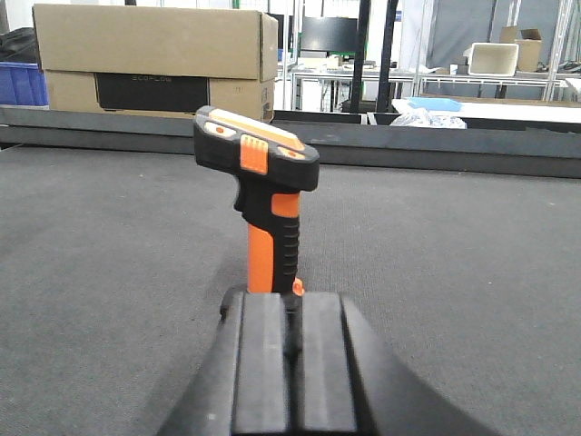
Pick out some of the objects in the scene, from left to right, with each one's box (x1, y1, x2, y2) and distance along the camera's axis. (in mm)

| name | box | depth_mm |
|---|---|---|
| blue plastic crate | [0, 62, 48, 106] | 1662 |
| brown cardboard box | [34, 5, 278, 121] | 950 |
| orange black barcode scanner | [194, 106, 320, 296] | 338 |

